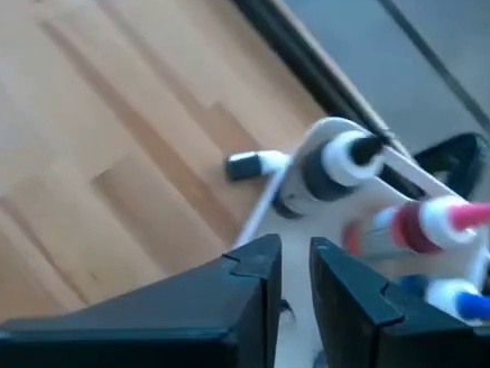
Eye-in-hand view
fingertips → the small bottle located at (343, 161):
3.6 in.
